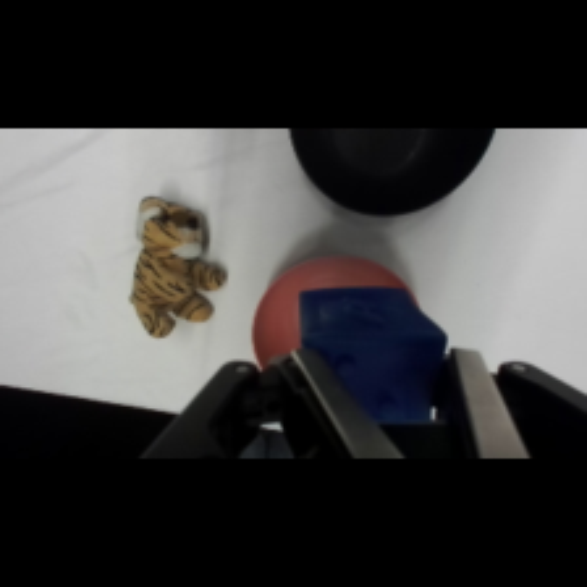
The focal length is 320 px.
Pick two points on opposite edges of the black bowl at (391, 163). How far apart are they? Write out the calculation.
Actual span ~ 14.3 cm
Opposite edges: (307, 172), (467, 172)
Span in the image = 467 - 307 = 160 px
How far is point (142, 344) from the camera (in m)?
0.403
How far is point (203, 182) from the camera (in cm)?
34.5
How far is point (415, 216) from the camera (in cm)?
35.0
